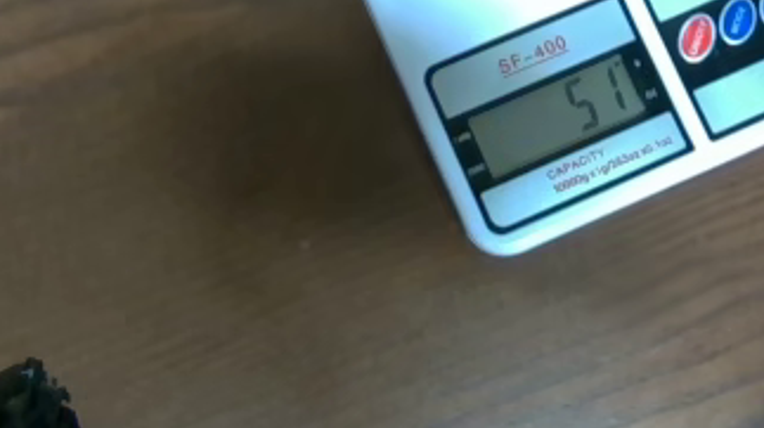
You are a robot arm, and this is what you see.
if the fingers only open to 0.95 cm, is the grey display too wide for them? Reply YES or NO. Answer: YES
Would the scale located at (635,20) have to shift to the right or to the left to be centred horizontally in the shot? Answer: left
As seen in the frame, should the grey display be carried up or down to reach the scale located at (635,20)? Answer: up
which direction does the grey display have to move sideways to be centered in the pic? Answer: left
